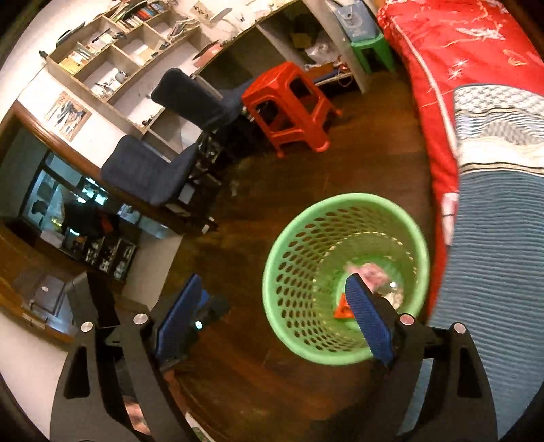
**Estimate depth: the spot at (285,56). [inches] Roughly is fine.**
41 in.

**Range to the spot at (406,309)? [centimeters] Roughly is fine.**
Maybe 21 cm.

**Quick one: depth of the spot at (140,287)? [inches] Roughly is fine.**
It's about 72 in away.

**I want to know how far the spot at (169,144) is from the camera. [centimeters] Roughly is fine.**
Around 130 cm.

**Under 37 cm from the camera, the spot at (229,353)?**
no

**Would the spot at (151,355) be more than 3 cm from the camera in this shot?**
yes

